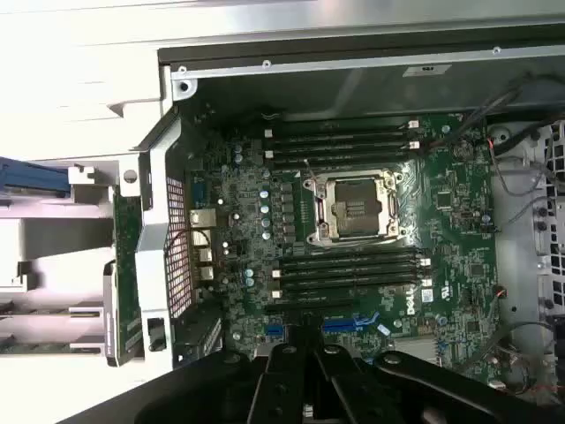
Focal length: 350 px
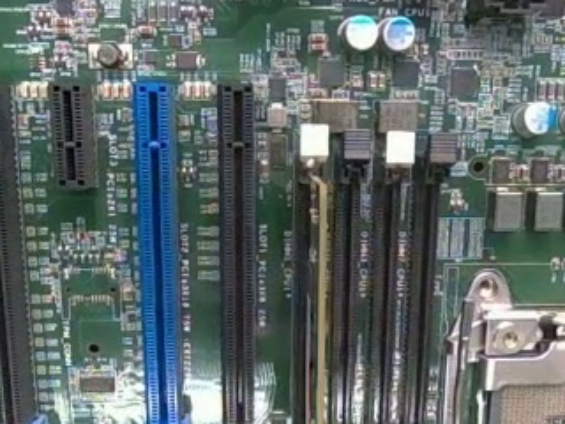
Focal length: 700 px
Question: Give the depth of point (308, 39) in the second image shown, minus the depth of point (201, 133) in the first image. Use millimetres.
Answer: -104 mm

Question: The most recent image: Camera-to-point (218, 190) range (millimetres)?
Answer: 184 mm

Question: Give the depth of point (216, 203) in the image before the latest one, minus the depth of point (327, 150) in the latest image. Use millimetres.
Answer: 189 mm

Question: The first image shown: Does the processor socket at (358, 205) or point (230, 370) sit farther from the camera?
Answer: the processor socket at (358, 205)

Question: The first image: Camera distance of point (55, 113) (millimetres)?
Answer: 230 mm

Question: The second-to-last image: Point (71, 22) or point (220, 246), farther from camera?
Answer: point (220, 246)

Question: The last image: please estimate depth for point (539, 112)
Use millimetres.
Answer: 176 mm

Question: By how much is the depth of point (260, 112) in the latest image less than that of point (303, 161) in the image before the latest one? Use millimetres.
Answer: 172 mm

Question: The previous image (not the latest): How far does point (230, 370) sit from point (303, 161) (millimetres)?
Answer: 279 mm

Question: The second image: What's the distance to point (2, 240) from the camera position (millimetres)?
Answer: 179 mm

